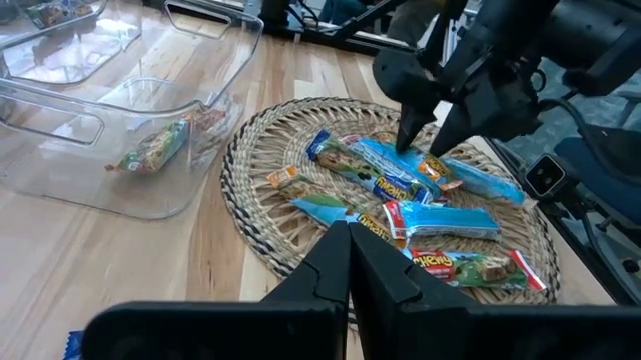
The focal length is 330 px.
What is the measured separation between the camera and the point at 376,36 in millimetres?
787

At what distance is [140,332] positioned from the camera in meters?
0.033

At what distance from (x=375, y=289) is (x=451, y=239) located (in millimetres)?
242

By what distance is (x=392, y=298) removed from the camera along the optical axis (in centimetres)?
6.1

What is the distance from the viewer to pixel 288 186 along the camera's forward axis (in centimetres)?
28.4

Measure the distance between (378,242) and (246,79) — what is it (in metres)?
0.467

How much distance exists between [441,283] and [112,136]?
314 mm

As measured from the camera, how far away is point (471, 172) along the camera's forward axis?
0.362 meters

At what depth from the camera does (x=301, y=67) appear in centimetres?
58.8

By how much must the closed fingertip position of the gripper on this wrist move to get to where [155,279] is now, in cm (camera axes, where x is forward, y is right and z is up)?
(11.5, -12.7, -4.8)

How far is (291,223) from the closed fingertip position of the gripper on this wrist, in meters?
0.169

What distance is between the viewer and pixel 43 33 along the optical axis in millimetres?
417

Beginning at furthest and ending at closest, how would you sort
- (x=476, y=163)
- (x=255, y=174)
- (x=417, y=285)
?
(x=476, y=163), (x=255, y=174), (x=417, y=285)

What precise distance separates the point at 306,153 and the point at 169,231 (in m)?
0.151

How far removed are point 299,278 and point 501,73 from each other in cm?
28.8

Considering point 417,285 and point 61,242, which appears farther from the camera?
point 61,242

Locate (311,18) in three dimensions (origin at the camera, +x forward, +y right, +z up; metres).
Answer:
(0.770, -0.027, 0.395)

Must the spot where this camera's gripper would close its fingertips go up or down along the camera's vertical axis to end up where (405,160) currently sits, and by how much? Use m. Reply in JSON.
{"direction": "up", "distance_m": 0.043}

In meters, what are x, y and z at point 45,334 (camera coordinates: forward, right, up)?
(0.185, -0.160, -0.087)

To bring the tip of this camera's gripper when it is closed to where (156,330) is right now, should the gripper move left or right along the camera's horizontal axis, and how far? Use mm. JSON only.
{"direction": "left", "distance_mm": 27}

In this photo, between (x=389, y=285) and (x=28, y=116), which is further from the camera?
(x=28, y=116)

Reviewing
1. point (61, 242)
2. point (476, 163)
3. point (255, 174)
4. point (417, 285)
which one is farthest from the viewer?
point (476, 163)

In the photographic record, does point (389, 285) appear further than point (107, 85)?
No

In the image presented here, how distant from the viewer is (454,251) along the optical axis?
0.279m

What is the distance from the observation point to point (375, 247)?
83mm

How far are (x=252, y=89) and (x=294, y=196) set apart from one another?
260 mm

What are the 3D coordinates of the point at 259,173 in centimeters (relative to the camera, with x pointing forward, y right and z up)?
(30.3, -5.9, 1.0)
